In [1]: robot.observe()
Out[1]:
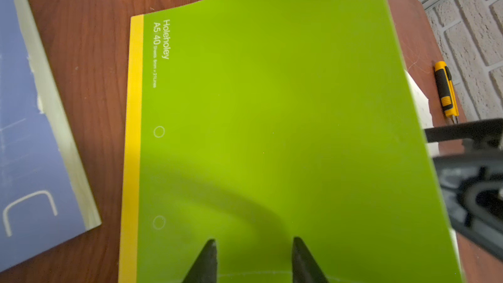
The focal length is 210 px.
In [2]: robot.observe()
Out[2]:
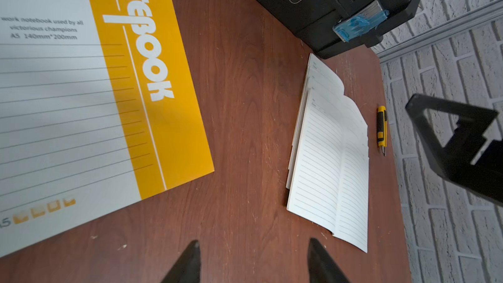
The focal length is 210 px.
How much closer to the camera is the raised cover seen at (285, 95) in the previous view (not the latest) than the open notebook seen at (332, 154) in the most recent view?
28.6 cm.
